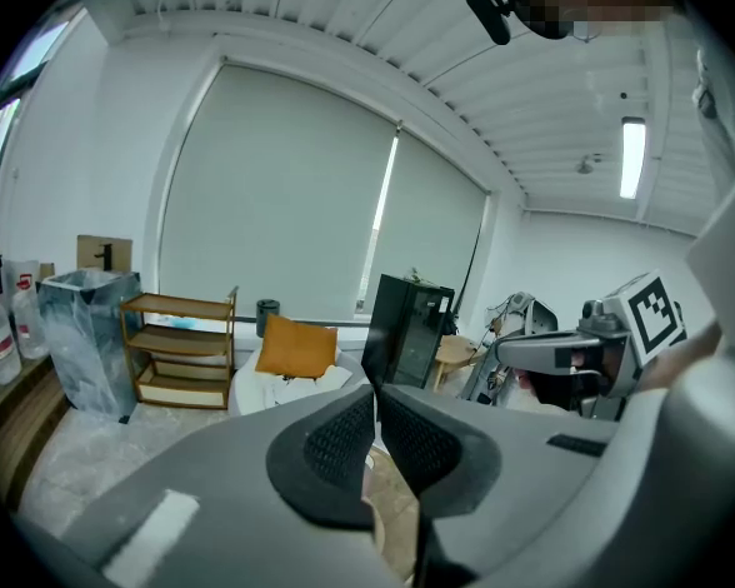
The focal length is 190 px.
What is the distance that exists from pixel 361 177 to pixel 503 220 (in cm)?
227.1

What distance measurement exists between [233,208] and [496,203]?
316.2 centimetres

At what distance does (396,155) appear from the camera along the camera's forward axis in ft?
5.17

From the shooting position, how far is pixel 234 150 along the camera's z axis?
100.3 centimetres

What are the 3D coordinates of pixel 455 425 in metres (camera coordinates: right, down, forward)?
(0.034, 0.051, 0.060)

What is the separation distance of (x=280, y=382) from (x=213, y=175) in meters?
1.50

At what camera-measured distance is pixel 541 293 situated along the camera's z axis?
7.930 feet

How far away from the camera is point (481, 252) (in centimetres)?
243.4

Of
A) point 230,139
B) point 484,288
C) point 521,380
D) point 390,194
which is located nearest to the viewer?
point 521,380

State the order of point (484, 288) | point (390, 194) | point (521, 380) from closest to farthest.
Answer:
point (521, 380) → point (390, 194) → point (484, 288)

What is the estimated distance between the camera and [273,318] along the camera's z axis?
3.950 ft

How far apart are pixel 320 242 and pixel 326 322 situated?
721 mm

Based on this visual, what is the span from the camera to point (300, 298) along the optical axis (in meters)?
1.55

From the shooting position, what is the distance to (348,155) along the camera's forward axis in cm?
138.7

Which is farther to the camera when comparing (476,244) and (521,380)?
(476,244)

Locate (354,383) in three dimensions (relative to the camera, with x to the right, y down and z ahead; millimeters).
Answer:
(-94, 628, 1249)

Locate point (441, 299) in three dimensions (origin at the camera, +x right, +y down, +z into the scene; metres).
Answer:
(0.481, 0.037, 1.169)

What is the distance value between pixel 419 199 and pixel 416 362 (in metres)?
1.59

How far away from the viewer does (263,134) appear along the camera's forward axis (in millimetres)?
1054

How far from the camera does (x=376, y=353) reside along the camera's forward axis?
4.256ft

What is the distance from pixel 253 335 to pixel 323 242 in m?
0.92

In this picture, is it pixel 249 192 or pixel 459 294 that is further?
pixel 459 294
